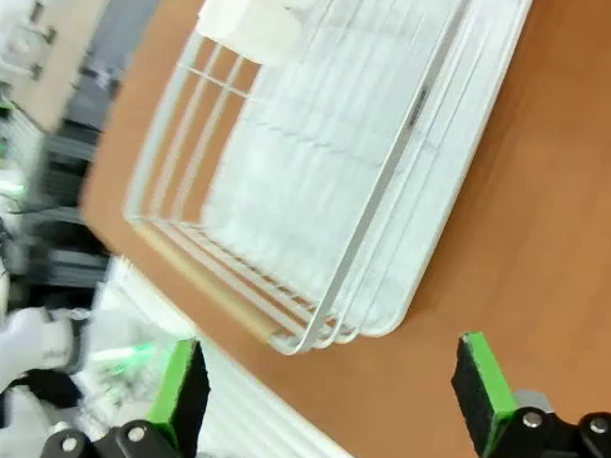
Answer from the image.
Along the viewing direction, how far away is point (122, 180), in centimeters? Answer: It's roughly 83.6 centimeters from the lens.
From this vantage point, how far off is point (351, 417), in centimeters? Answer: About 45.7 centimeters from the camera.
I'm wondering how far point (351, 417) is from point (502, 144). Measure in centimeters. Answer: I'd say 32.1 centimeters.
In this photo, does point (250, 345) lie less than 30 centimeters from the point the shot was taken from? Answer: no
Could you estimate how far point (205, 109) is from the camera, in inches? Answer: 27.9 inches from the camera.
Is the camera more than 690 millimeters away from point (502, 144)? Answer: no
